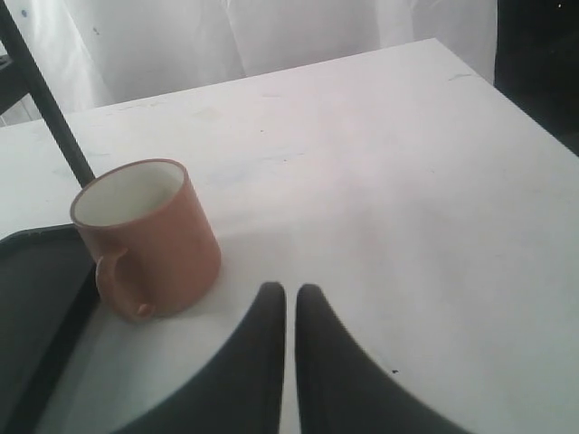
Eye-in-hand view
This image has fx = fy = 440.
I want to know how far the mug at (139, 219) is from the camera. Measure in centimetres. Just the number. 29.3
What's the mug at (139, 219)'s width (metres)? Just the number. 0.082
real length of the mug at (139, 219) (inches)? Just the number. 4.8
